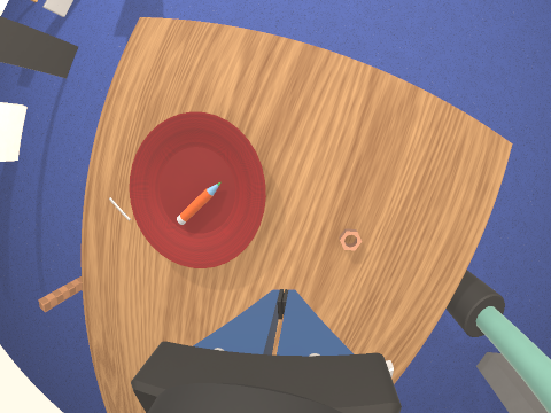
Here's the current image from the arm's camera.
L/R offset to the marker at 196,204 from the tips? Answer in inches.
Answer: For the marker at 196,204: 5.4 in left.
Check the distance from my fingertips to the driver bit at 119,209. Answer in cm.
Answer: 36.0 cm in a straight line.
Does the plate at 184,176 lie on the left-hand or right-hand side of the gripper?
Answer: Looks like left.
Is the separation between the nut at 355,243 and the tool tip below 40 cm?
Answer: Yes.
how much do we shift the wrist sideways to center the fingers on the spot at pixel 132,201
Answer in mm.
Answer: Just about 250 mm left.
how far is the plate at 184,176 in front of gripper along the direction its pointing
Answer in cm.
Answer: The plate at 184,176 is 19.8 cm ahead.
